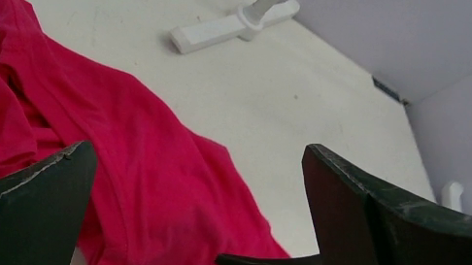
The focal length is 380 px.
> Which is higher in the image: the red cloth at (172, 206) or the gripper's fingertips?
the gripper's fingertips
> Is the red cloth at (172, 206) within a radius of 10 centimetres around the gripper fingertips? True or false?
false
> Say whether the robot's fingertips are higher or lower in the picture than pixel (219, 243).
higher
